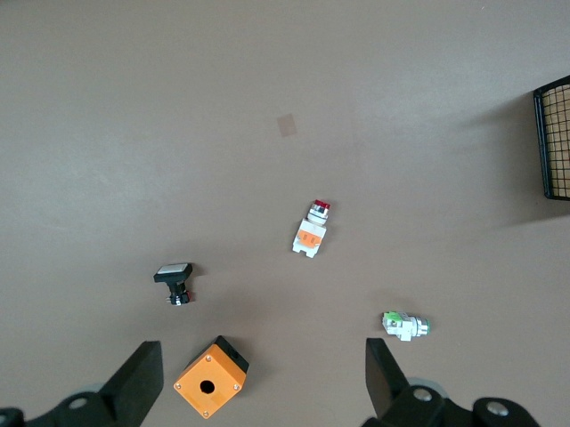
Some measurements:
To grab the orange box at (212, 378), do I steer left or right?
That's left.
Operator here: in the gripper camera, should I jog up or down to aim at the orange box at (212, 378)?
Head down to aim at the orange box at (212, 378).
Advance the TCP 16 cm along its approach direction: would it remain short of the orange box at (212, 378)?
Yes
